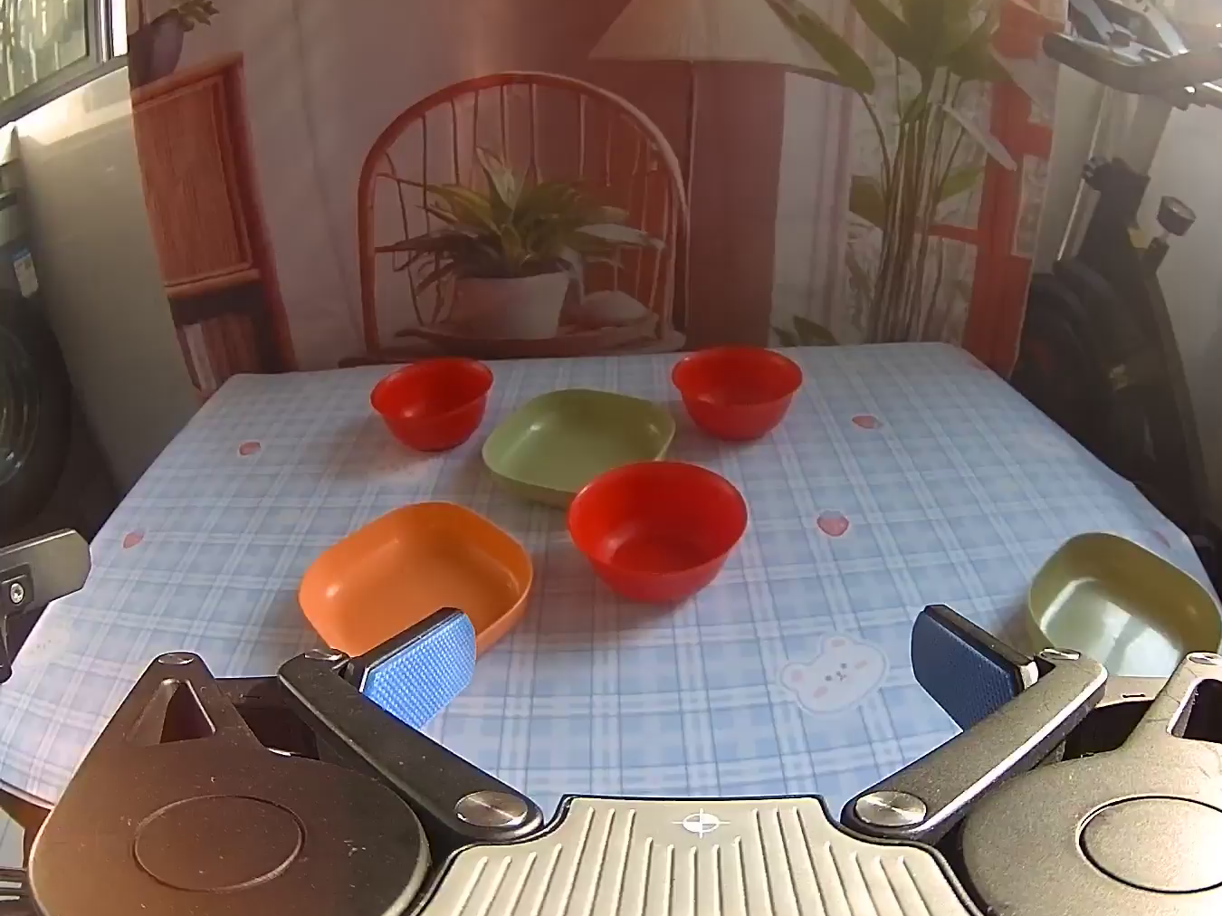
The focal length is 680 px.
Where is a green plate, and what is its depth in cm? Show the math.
Pixel: (577, 441)
Edges: (499, 477), (651, 401)
Apparent span = √((651 − 499)² + (477 − 401)²) = 170 px
Actual span ≈ 15.0 cm
Depth = focal length × actual span ÷ apparent span = 680 × 15.0 ÷ 170 = 60.0 cm
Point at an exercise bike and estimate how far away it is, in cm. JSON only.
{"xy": [1150, 246], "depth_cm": 75.9}
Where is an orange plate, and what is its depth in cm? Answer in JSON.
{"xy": [415, 577], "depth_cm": 44.2}
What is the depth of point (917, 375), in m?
0.73
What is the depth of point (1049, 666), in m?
0.09
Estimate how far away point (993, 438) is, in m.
0.62
